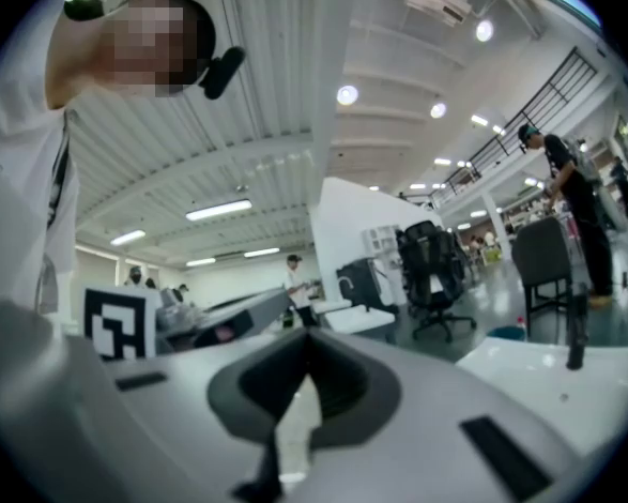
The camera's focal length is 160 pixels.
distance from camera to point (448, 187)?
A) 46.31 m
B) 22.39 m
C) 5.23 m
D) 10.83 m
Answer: C) 5.23 m
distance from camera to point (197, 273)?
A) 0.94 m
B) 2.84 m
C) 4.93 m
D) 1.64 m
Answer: C) 4.93 m
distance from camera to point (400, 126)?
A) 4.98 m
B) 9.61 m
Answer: A) 4.98 m
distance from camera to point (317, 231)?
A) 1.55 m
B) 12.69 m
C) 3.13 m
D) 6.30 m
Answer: C) 3.13 m
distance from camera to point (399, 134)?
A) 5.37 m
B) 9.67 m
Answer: A) 5.37 m
